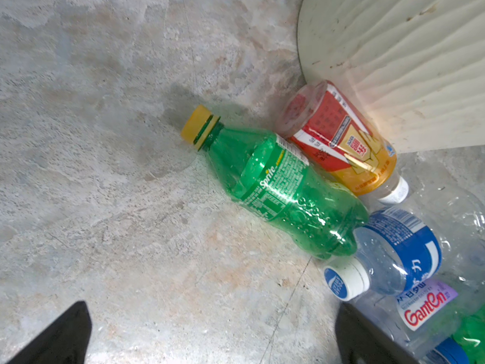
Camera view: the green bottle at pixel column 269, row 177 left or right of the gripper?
Right

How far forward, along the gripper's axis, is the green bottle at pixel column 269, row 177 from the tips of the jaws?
About 10.5 cm

